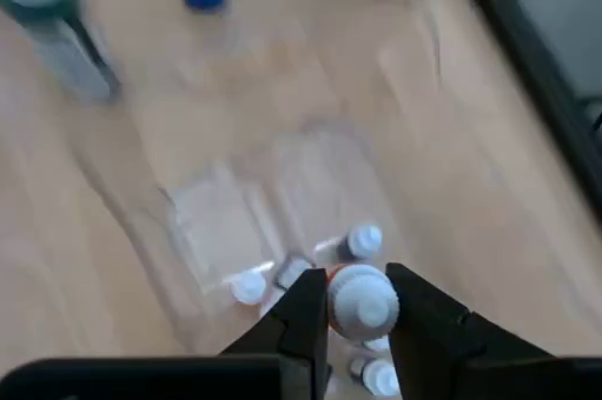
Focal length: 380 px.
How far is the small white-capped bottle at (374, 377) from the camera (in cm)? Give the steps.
Actual size ≈ 1.9 cm
Edge pixels: (374, 359), (374, 394)
Size in the image = 394 - 359 = 35 px
Distance = focal length × actual size / size in the image = 380 × 1.9 / 35 = 20.6 cm
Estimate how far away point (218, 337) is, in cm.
22.6
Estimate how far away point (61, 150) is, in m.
0.241
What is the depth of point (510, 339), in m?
0.065
